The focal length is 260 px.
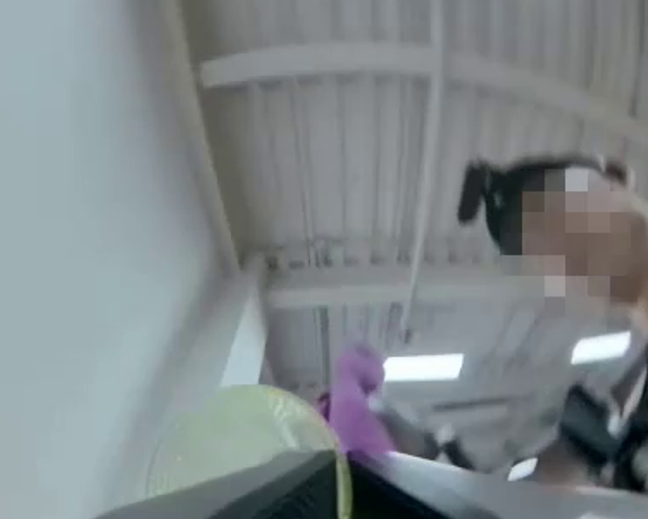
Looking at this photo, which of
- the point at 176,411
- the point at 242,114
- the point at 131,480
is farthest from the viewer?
the point at 242,114

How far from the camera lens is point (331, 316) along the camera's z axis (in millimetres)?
2475

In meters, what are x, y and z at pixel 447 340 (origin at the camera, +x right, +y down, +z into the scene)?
(1.405, 0.869, 2.657)

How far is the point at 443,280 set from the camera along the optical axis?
1968mm

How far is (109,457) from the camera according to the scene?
1.782 ft

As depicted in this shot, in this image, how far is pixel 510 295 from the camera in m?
2.000

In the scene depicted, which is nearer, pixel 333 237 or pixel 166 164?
pixel 166 164

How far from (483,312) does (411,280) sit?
130.8 centimetres

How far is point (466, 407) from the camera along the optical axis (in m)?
3.067

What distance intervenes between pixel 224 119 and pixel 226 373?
1557mm

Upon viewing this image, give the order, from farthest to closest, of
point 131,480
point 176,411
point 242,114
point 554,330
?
point 554,330, point 242,114, point 176,411, point 131,480

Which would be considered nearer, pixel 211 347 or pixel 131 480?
pixel 131 480

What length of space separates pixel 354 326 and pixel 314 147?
1673 mm

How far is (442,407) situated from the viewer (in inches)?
122.01

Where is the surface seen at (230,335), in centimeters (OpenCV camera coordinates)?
(-50.1, 38.6, 128.0)

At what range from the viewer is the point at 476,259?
217.7cm

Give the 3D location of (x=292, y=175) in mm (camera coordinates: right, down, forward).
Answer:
(-220, -597, 1843)

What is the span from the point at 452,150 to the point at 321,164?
3.031 feet

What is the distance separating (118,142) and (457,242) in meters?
2.290

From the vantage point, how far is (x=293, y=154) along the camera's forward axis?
177.5 centimetres

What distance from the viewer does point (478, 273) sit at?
204.4cm

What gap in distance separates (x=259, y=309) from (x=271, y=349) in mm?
1110

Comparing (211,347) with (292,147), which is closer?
(211,347)
